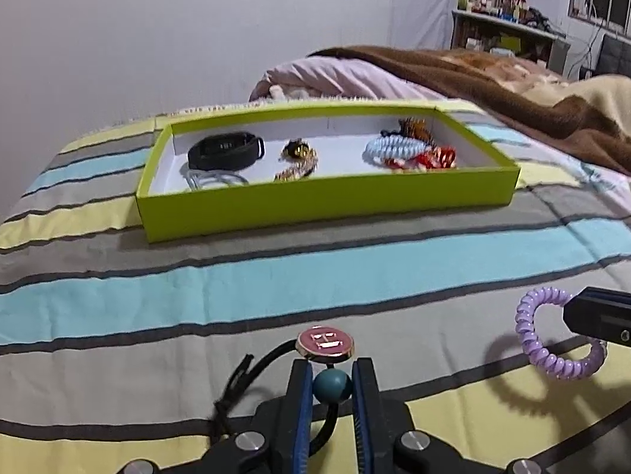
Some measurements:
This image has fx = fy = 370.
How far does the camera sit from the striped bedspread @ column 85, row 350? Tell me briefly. Somewhere near 155 mm.
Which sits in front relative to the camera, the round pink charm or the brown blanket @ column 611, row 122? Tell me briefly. The round pink charm is closer.
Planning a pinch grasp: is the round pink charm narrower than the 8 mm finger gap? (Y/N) N
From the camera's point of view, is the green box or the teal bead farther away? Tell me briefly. That would be the green box.
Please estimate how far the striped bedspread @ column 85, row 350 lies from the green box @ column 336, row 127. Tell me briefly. Estimated: 298 mm.
